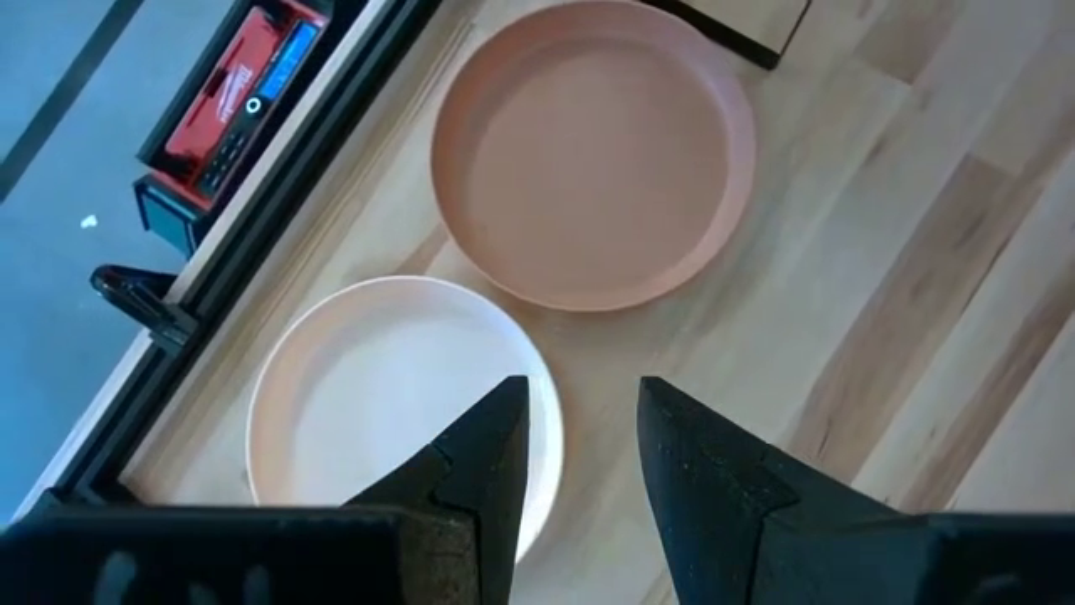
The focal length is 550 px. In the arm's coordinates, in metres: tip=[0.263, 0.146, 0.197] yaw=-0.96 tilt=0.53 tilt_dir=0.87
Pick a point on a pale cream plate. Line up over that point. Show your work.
Pale cream plate: at (378, 395)
Going straight down, the gripper lands at: (615, 397)
Error right in the image ≈ -0.142 m
Error up in the image ≈ 0.002 m
Image right, in the arm's axes = (cos(yaw), sin(yaw)) = (cos(-0.96), sin(-0.96)) = (0.574, -0.819)
Image up, in the arm's axes = (-sin(yaw), cos(yaw)) = (0.819, 0.574)
Move = error right × image right + error up × image up = -0.142 × (0.574, -0.819) + 0.002 × (0.819, 0.574) = (-0.080, 0.117) m
New position = tip + move = (0.263, 0.146) + (-0.080, 0.117) = (0.183, 0.263) m
Length of the move = √((-0.080)² + 0.117²) = 0.142 m
Lined up already (within 0.02 m)? 0.142 ≥ 0.02, so no
